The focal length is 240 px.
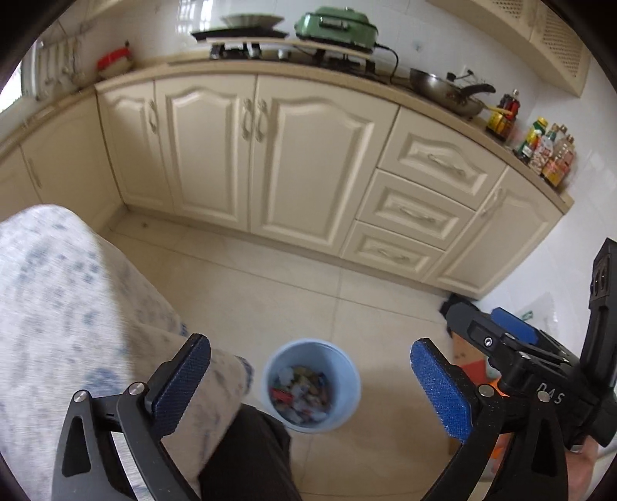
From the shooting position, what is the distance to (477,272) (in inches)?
31.54

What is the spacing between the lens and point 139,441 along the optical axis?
4.1cm

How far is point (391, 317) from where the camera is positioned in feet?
3.29

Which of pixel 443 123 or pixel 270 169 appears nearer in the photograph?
pixel 443 123

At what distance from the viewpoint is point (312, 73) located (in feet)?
1.44

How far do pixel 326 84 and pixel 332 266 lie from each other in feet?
2.53

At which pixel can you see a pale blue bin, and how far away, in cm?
(311, 385), 72.0 cm

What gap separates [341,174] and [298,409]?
720 millimetres

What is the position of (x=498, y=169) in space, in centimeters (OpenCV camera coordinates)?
(52.0, -28.3, 48.1)

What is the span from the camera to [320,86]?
1.525ft

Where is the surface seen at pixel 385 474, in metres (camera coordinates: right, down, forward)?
(0.265, 0.721, 0.610)

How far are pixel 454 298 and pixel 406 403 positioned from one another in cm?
54.0

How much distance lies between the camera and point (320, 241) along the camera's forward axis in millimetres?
884

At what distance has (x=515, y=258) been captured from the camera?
685 millimetres

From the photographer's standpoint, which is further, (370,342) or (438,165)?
(370,342)

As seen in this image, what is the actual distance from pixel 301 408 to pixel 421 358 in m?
0.70

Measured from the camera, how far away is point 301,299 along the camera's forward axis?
3.210 feet

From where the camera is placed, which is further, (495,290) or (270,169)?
(495,290)

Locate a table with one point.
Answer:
(58, 301)
